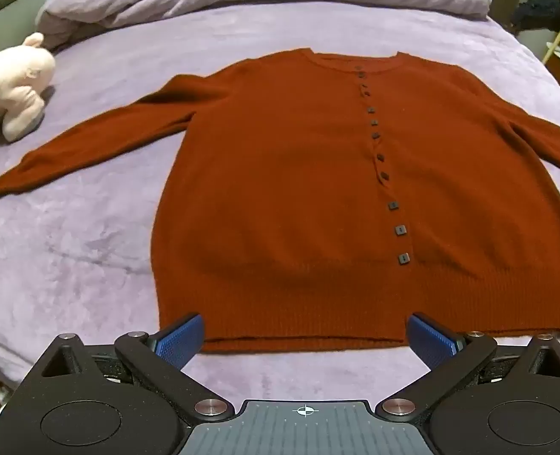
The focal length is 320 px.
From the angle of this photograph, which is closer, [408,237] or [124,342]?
[124,342]

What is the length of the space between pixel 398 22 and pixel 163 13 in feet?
2.355

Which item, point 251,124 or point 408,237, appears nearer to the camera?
point 408,237

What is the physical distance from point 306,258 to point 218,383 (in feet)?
0.442

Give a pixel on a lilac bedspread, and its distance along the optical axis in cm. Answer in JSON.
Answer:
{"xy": [69, 255], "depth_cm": 31.1}

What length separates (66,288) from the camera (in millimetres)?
291

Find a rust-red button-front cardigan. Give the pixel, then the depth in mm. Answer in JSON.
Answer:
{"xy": [295, 195], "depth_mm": 321}

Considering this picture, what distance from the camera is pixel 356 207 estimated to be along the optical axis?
308 mm

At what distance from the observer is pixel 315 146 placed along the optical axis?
36.1cm

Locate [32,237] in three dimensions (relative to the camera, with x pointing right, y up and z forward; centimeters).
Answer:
(-33.1, -1.0, 32.7)

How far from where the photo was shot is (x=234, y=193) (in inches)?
12.92

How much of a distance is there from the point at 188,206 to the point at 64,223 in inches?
6.93

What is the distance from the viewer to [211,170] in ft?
1.159

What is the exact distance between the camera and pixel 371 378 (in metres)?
0.234

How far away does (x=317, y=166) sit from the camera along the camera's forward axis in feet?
1.128

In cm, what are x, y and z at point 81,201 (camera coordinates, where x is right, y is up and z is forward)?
(-25.8, 3.6, 35.4)

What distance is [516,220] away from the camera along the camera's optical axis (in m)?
0.282

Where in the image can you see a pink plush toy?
[6,89]

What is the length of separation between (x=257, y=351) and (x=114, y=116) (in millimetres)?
436

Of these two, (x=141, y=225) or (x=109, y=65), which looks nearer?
(x=141, y=225)
